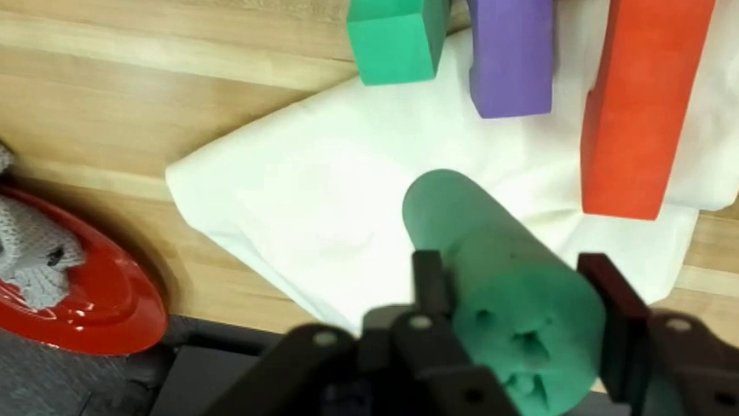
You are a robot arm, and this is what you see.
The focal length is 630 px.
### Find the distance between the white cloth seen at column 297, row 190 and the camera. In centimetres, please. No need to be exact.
43 centimetres

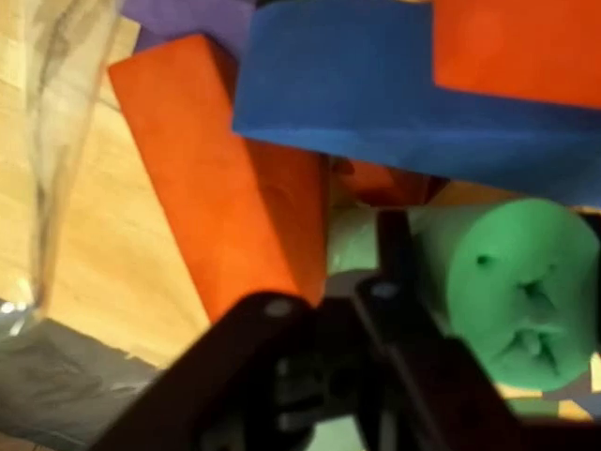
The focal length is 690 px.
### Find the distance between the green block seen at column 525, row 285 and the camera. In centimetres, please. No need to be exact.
14 centimetres

